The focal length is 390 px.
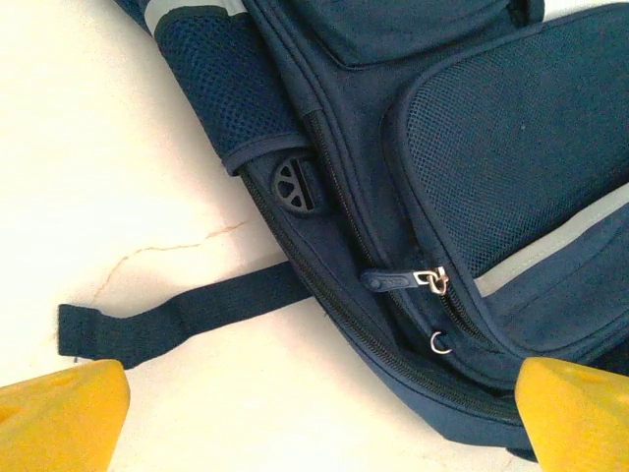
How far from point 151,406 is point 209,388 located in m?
0.030

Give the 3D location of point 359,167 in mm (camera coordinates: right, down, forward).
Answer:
(20, -31, 176)

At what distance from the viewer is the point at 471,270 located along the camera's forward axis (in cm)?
17.6

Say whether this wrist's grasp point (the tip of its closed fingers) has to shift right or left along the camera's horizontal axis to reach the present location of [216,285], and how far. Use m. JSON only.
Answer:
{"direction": "left", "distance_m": 0.056}

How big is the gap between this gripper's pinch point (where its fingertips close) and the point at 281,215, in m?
0.099

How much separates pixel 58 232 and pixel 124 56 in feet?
0.332

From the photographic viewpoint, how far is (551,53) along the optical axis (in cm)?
20.6

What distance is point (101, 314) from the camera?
0.184 meters

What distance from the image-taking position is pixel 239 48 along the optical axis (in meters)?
0.177

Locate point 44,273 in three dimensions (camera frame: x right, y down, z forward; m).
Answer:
(-0.131, 0.019, 0.185)

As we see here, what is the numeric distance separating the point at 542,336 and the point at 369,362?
89 mm

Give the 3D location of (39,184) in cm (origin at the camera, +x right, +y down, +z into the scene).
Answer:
(-13.6, -2.5, 18.9)

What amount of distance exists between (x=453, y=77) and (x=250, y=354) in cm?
17.8

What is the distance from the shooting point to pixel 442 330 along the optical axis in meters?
0.188

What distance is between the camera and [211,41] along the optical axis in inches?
6.74

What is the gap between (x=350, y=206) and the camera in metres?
0.179

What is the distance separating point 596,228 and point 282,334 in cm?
18.3

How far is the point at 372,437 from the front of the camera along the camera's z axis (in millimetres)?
244

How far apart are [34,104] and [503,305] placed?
0.822 ft

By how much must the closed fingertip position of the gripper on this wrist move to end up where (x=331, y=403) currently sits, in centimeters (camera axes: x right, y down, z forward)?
(0.9, 6.8, 14.1)

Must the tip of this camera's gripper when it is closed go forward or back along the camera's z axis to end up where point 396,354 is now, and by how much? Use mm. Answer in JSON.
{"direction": "forward", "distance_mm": 92}

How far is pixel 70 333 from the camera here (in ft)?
0.597
